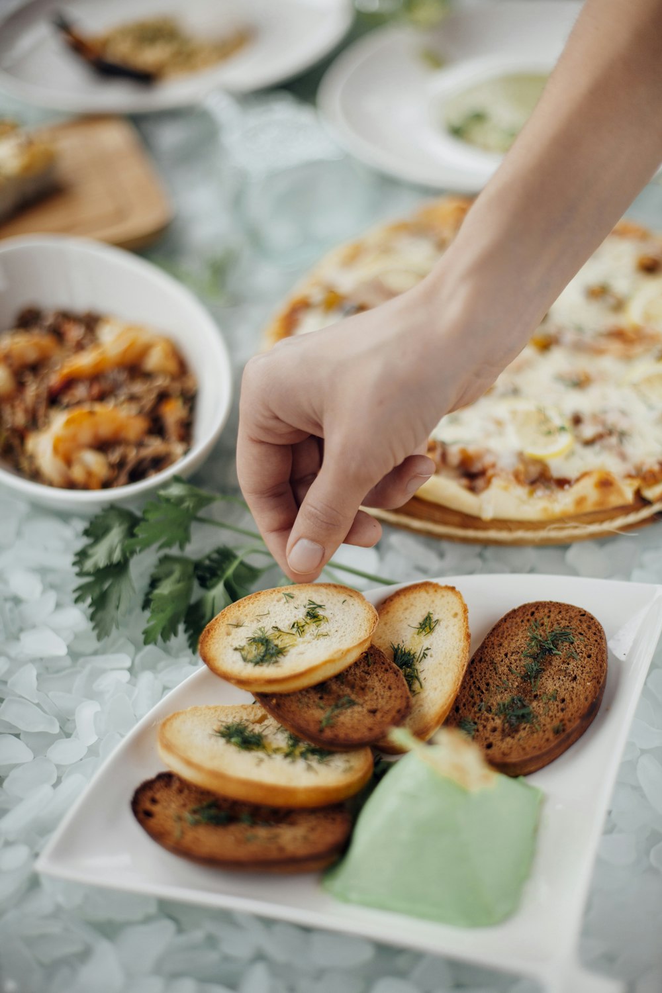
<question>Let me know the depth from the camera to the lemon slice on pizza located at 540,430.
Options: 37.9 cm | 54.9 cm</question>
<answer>54.9 cm</answer>
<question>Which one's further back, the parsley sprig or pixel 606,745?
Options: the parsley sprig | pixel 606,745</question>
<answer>the parsley sprig</answer>
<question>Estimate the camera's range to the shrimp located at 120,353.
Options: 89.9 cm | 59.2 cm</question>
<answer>59.2 cm</answer>
